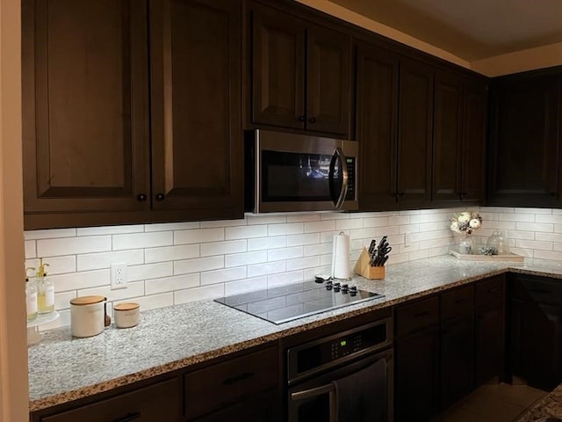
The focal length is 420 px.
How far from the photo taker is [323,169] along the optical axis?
2.22 meters

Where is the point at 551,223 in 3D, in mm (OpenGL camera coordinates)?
(2209, -104, -3438)

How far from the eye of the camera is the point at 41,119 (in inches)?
53.8

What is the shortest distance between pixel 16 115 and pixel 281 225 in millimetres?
1858

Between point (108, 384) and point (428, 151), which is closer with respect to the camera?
point (108, 384)

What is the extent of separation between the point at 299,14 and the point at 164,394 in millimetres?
1815

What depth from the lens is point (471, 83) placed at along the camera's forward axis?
130 inches

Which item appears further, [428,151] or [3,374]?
[428,151]

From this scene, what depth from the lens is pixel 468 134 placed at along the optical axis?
331 centimetres

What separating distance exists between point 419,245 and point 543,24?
5.98 ft

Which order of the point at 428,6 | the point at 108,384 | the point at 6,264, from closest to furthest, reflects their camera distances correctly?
the point at 6,264 < the point at 108,384 < the point at 428,6

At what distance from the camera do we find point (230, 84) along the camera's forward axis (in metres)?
1.86

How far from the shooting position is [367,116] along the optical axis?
2.51 meters

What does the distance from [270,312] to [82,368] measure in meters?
0.85

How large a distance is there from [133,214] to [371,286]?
1506 mm

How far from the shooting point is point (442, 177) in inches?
121

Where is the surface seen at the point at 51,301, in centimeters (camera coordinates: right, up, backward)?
(-90, -36, -165)

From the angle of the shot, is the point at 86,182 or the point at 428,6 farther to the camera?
the point at 428,6

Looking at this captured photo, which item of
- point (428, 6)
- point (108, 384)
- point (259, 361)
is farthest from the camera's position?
point (428, 6)

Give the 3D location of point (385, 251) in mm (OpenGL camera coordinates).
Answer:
(670, -261, -2693)

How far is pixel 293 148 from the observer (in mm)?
2057

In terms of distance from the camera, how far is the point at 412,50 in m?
2.75

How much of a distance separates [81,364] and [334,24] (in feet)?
6.56
